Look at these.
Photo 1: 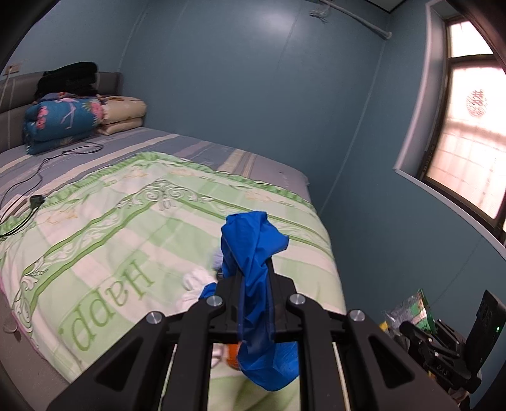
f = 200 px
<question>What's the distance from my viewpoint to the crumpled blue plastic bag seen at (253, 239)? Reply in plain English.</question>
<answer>The camera sees the crumpled blue plastic bag seen at (253, 239) at a depth of 10.6 cm.</answer>
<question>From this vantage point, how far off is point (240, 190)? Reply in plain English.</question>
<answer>Relative to the camera, point (240, 190) sits at a depth of 79.3 cm.</answer>
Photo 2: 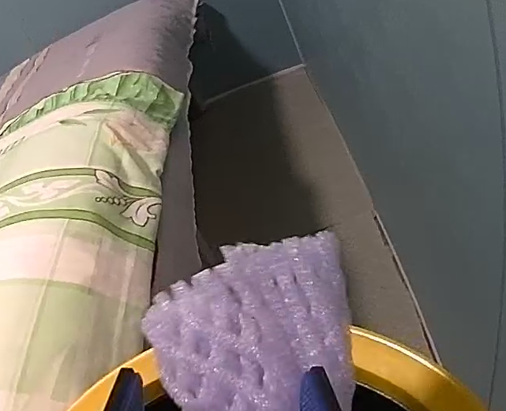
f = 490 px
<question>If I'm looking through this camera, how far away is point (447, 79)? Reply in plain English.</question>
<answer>The picture puts point (447, 79) at a depth of 30.7 cm.</answer>
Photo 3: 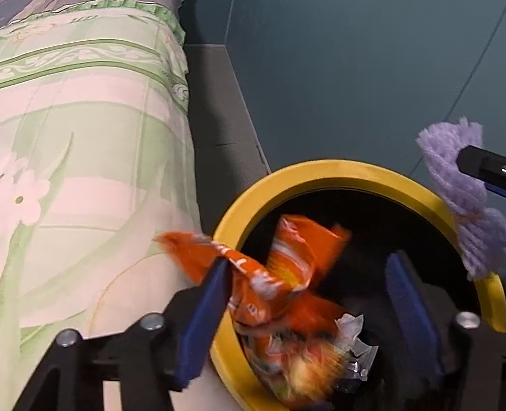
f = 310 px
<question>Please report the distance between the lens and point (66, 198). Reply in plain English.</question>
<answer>From the viewpoint of this photo, point (66, 198) is 24.6 cm away.</answer>
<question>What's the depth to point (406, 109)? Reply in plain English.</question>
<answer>The distance between the lens and point (406, 109) is 41.1 cm.</answer>
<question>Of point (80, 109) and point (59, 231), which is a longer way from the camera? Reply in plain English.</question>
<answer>When point (80, 109) and point (59, 231) are compared by camera distance, the farther is point (80, 109).</answer>
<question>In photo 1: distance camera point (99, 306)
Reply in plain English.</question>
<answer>From the lens, point (99, 306) is about 23.2 cm away.</answer>
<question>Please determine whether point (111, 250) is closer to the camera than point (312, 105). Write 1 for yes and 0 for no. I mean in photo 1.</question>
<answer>1</answer>
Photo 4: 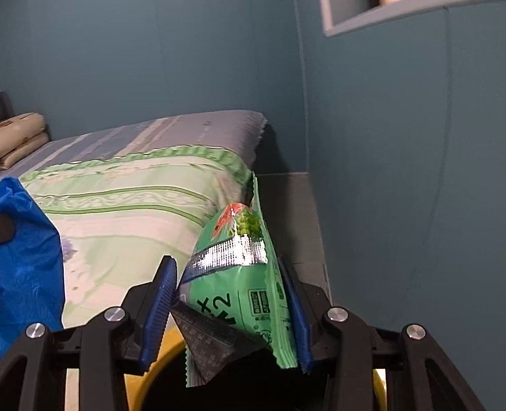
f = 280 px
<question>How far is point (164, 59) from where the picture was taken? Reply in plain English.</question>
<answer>Seen from the camera, point (164, 59) lies at a depth of 152.8 cm.</answer>
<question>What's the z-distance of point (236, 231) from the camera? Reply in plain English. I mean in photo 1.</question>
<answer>The depth of point (236, 231) is 11.1 cm.</answer>
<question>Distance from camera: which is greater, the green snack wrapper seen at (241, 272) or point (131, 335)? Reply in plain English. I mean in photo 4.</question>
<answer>Comparing how far the green snack wrapper seen at (241, 272) and point (131, 335) are from the camera, the farther is the green snack wrapper seen at (241, 272).</answer>
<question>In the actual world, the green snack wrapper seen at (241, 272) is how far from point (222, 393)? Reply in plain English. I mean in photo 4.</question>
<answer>The estimated distance from point (222, 393) to the green snack wrapper seen at (241, 272) is 32.5 cm.</answer>
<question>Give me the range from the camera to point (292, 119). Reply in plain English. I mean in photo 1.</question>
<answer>Point (292, 119) appears at a camera distance of 154.1 cm.</answer>
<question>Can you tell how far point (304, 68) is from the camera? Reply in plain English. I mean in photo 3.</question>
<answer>Relative to the camera, point (304, 68) sits at a depth of 72.7 cm.</answer>
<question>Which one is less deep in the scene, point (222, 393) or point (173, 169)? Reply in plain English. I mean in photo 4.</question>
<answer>Looking at point (222, 393) and point (173, 169), what sits nearer the lens is point (222, 393).</answer>
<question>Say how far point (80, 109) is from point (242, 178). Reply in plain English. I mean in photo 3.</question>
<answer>The real-world distance between point (80, 109) and point (242, 178) is approximately 71.4 cm.</answer>
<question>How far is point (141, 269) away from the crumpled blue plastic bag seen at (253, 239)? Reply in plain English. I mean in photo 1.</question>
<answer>The straight-line distance between point (141, 269) and the crumpled blue plastic bag seen at (253, 239) is 35.1 cm.</answer>
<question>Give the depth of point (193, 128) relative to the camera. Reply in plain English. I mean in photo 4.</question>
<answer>Point (193, 128) has a depth from the camera of 132.8 cm.</answer>
